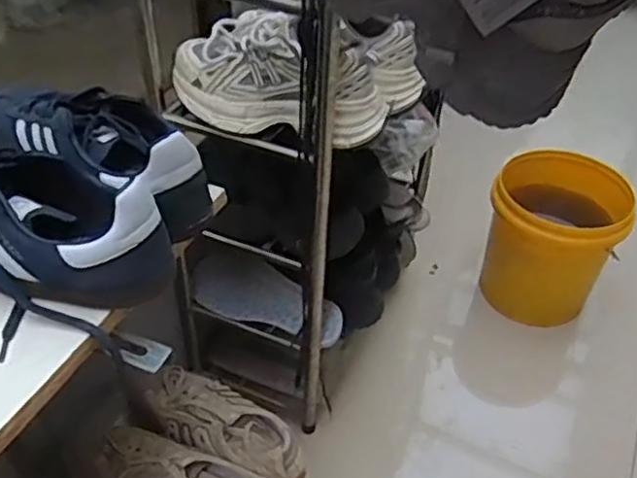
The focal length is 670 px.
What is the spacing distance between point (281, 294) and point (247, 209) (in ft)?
0.584

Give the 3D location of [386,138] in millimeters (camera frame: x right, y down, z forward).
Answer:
(105, -144, 1027)

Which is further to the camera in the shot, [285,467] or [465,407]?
[465,407]

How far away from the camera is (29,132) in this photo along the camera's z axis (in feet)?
2.033

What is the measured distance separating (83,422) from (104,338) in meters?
0.394

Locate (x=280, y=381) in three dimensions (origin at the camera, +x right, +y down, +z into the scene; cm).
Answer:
(-6.4, 24.5, 111.6)

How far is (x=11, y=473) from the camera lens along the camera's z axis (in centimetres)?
79.9

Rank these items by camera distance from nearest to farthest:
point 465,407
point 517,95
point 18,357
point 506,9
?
point 506,9, point 517,95, point 18,357, point 465,407

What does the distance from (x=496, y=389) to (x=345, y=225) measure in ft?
2.716

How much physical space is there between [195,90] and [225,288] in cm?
34.9

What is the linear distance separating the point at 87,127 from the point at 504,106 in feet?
1.216

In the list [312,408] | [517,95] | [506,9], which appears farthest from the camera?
[312,408]

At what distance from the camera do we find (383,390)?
1202 millimetres

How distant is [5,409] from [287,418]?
2.208ft

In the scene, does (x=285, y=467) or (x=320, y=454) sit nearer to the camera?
(x=285, y=467)

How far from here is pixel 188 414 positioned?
839 millimetres

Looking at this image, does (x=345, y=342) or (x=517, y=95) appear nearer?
(x=517, y=95)

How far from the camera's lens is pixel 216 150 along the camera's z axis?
2.932ft

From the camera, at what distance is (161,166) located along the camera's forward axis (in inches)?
21.77

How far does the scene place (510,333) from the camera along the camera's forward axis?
148.5cm

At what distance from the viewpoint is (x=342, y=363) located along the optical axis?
1.164 m

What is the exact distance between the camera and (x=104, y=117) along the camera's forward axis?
61.7 centimetres

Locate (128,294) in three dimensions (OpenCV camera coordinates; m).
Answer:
(-0.151, 0.048, 0.543)
